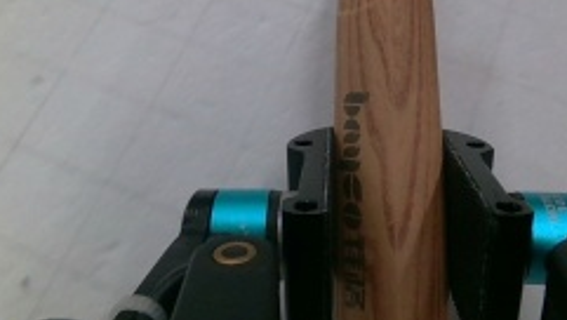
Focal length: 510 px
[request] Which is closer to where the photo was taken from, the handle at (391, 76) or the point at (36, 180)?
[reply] The handle at (391, 76)
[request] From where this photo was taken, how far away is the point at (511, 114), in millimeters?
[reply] 118 mm
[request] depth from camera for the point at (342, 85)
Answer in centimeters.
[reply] 8.8 cm
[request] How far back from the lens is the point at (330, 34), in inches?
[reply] 5.1 in
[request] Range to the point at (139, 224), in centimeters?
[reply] 11.6 cm
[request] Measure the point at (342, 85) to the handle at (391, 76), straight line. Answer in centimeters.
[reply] 0.9 cm
